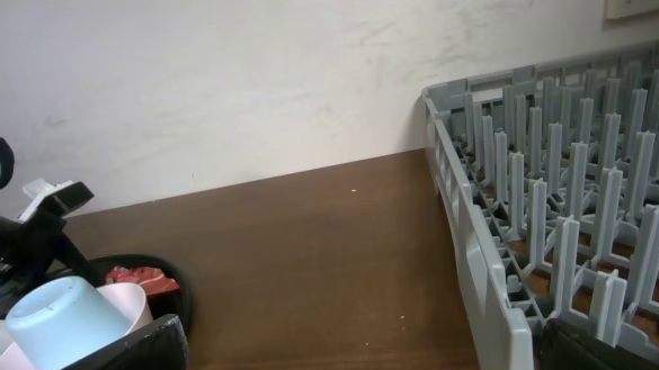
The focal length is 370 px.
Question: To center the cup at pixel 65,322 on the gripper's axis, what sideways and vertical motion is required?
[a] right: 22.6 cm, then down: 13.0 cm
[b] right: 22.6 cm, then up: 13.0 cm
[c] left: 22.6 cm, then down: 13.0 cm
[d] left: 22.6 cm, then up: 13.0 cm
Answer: [c] left: 22.6 cm, then down: 13.0 cm

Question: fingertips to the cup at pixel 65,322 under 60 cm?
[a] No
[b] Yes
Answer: [b] Yes

